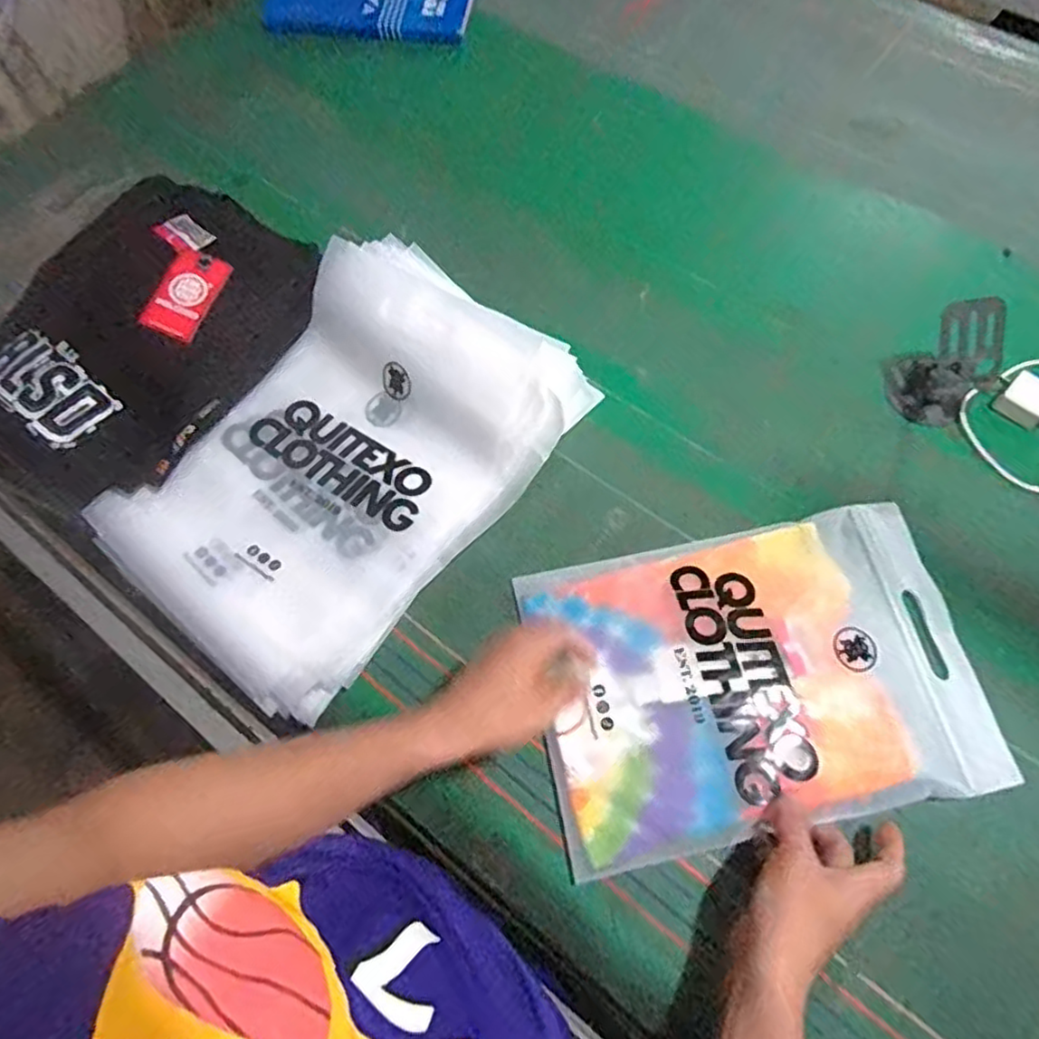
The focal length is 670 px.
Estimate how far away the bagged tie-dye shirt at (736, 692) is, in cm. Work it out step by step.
Edge pixels: (547, 737), (964, 647)
Actual size ≈ 35.3 cm
Size in pixels = √((964 - 547)² + (737 - 647)²) = 427 px
Distance from the camera = focal length × actual size / size in pixels = 670 × 35.3 / 427 = 55.4 cm
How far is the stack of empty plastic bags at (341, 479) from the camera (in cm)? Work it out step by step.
Edge pixels: (525, 325), (212, 663)
Actual size ≈ 42.4 cm
Size in pixels = √((525 - 212)² + (663 - 325)²) = 461 px
Distance from the camera = focal length × actual size / size in pixels = 670 × 42.4 / 461 = 61.6 cm
